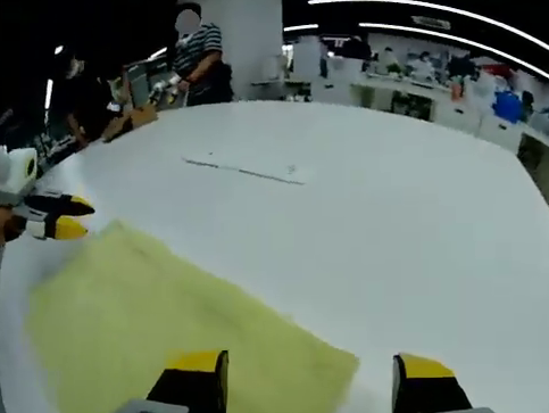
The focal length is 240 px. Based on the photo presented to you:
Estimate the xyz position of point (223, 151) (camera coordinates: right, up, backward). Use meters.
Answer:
(-0.110, 0.117, -0.499)

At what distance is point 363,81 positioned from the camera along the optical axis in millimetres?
2026

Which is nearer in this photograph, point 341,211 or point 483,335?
point 483,335

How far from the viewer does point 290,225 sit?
268 mm

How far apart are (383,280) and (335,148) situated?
322mm

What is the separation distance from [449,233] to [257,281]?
0.22 metres

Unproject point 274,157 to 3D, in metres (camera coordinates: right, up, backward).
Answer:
(-0.001, 0.090, -0.438)

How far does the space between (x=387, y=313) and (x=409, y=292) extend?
0.03 m

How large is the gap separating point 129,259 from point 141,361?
135mm

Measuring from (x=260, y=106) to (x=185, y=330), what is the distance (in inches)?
36.41

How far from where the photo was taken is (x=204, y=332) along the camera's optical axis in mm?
163

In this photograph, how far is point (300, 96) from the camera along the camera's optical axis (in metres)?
2.64

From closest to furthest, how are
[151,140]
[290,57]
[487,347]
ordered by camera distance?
1. [487,347]
2. [151,140]
3. [290,57]

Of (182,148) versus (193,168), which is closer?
(193,168)

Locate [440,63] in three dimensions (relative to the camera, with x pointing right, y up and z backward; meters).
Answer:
(3.557, 3.530, -3.859)

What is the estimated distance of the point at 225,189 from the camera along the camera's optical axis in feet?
1.18

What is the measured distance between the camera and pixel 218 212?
0.31 m

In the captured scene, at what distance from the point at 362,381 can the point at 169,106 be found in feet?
5.76

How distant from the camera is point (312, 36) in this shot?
6.569 ft

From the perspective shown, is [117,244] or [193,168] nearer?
[117,244]

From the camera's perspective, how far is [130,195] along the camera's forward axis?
40.6cm

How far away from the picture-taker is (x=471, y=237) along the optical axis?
0.22 metres

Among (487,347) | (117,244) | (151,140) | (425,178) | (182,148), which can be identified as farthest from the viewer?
(151,140)
